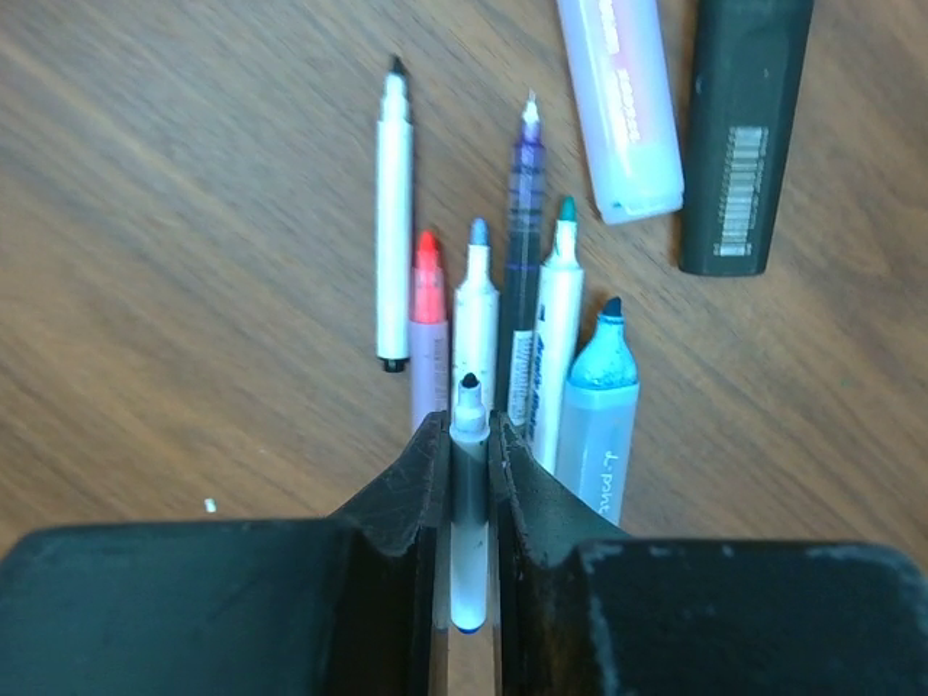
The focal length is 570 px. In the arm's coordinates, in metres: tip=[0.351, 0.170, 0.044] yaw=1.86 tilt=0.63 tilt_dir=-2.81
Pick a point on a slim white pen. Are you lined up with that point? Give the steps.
Slim white pen: at (467, 418)
Going straight down, the gripper lands at: (470, 425)
Offset right in the image ≈ 0.001 m
Offset up in the image ≈ 0.011 m
Image right, in the arm's axes = (cos(yaw), sin(yaw)) = (cos(1.86), sin(1.86)) = (-0.285, 0.958)
Image up, in the arm's axes = (-sin(yaw), cos(yaw)) = (-0.958, -0.285)
Move = offset right * image right + offset up * image up = 0.001 * (-0.285, 0.958) + 0.011 * (-0.958, -0.285) = (-0.011, -0.002) m
Goal = tip + move = (0.351, 0.170) + (-0.011, -0.002) = (0.340, 0.168) m
Length of the move = sqrt((-0.011)^2 + (-0.002)^2) = 0.011 m
Lined up (within 0.02 m)? 0.011 < 0.02, so yes
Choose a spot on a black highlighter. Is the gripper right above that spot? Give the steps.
Black highlighter: at (743, 131)
Going straight down, the gripper lands at: (470, 425)
Offset right in the image ≈ 0.069 m
Offset up in the image ≈ 0.074 m
Image right, in the arm's axes = (cos(yaw), sin(yaw)) = (cos(1.86), sin(1.86)) = (-0.285, 0.958)
Image up, in the arm's axes = (-sin(yaw), cos(yaw)) = (-0.958, -0.285)
Move = offset right * image right + offset up * image up = 0.069 * (-0.285, 0.958) + 0.074 * (-0.958, -0.285) = (-0.091, 0.045) m
Goal = tip + move = (0.351, 0.170) + (-0.091, 0.045) = (0.260, 0.215) m
Length of the move = sqrt((-0.091)^2 + 0.045^2) = 0.102 m
Lined up (within 0.02 m)? 0.102 >= 0.02, so no
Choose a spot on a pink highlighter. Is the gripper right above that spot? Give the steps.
Pink highlighter: at (429, 334)
Going straight down, the gripper lands at: (470, 425)
Offset right in the image ≈ -0.012 m
Offset up in the image ≈ 0.019 m
Image right, in the arm's axes = (cos(yaw), sin(yaw)) = (cos(1.86), sin(1.86)) = (-0.285, 0.958)
Image up, in the arm's axes = (-sin(yaw), cos(yaw)) = (-0.958, -0.285)
Move = offset right * image right + offset up * image up = -0.012 * (-0.285, 0.958) + 0.019 * (-0.958, -0.285) = (-0.015, -0.017) m
Goal = tip + move = (0.351, 0.170) + (-0.015, -0.017) = (0.336, 0.153) m
Length of the move = sqrt((-0.015)^2 + (-0.017)^2) = 0.023 m
Lined up (within 0.02 m)? 0.023 >= 0.02, so no
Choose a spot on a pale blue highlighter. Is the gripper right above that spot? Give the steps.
Pale blue highlighter: at (598, 406)
Going straight down, the gripper lands at: (470, 425)
Offset right in the image ≈ 0.036 m
Offset up in the image ≈ 0.000 m
Image right, in the arm's axes = (cos(yaw), sin(yaw)) = (cos(1.86), sin(1.86)) = (-0.285, 0.958)
Image up, in the arm's axes = (-sin(yaw), cos(yaw)) = (-0.958, -0.285)
Move = offset right * image right + offset up * image up = 0.036 * (-0.285, 0.958) + 0.000 * (-0.958, -0.285) = (-0.010, 0.034) m
Goal = tip + move = (0.351, 0.170) + (-0.010, 0.034) = (0.341, 0.204) m
Length of the move = sqrt((-0.010)^2 + 0.034^2) = 0.035 m
Lined up (within 0.02 m)? 0.035 >= 0.02, so no
